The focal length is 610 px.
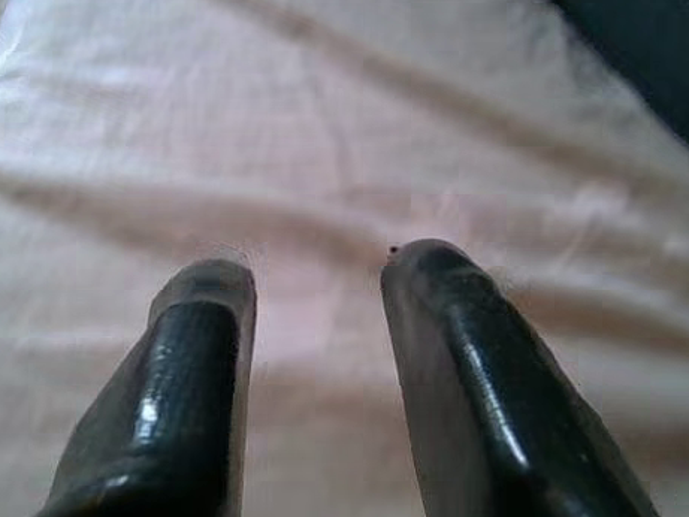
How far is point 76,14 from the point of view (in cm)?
41.0

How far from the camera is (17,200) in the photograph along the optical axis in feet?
0.992

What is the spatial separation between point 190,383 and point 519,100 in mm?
365

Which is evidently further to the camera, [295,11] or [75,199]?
[295,11]

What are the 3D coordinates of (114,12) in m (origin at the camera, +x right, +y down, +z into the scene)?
(-0.161, -0.172, 0.412)

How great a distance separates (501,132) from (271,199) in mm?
148

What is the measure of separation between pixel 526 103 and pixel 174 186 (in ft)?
0.733

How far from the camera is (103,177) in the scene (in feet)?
1.028

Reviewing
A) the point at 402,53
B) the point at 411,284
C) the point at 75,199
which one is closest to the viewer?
the point at 411,284

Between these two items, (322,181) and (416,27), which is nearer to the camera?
(322,181)

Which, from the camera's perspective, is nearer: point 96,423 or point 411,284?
point 96,423

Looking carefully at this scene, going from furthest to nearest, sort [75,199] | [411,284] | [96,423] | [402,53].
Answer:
[402,53], [75,199], [411,284], [96,423]

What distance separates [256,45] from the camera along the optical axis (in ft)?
1.306

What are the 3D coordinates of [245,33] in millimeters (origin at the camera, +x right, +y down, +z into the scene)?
(-68, -152, 405)

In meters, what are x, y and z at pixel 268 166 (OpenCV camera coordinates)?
(-0.043, -0.050, 0.329)

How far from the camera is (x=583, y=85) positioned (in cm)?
39.8

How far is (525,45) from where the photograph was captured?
42.6 cm

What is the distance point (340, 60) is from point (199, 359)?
0.362 metres

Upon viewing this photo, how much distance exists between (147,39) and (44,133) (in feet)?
0.343

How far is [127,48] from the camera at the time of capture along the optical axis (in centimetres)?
38.6

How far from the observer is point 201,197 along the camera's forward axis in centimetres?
30.9

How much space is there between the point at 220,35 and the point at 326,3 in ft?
0.281

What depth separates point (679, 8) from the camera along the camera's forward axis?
343 mm
